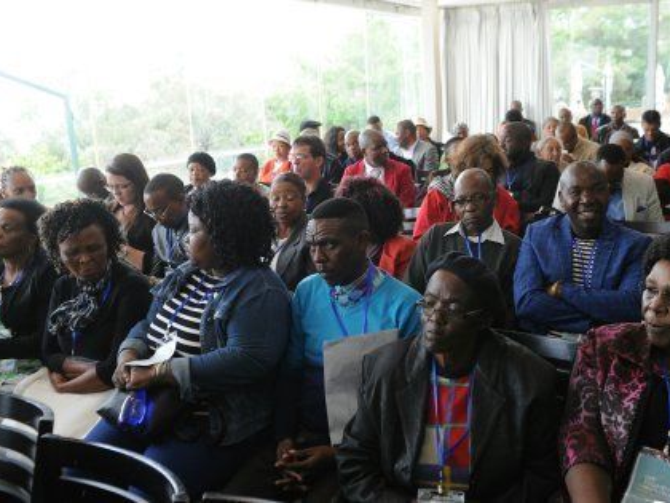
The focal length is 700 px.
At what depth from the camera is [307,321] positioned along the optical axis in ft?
7.41

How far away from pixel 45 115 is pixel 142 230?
254 cm

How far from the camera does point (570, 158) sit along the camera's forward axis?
6.07 metres

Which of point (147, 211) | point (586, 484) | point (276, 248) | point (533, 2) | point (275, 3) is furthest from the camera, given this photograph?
point (533, 2)

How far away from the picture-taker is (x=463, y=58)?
11.3 m

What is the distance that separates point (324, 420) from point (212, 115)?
5757 millimetres

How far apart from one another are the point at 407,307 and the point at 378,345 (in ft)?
0.65

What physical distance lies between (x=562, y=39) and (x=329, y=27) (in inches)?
153

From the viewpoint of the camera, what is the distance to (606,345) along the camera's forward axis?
1.66 metres

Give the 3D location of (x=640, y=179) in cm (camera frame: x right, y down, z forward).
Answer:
(184, -43, 412)

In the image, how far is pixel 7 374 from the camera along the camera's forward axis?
2.81 meters

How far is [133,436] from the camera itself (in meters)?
2.21

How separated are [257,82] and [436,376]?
671cm

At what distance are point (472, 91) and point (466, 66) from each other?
1.38 ft

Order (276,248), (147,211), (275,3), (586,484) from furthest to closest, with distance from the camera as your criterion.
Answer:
1. (275,3)
2. (147,211)
3. (276,248)
4. (586,484)

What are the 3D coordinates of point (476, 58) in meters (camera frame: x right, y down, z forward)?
(2.26, -3.10, 11.16)

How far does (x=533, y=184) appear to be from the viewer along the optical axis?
4820mm

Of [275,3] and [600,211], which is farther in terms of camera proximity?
[275,3]

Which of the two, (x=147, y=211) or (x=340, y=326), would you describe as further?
(x=147, y=211)

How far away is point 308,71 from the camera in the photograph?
8.83m

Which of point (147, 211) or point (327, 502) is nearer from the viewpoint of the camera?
point (327, 502)

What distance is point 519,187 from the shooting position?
16.0ft

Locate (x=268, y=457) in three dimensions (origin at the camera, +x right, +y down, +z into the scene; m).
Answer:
(-0.20, 0.62, 2.14)
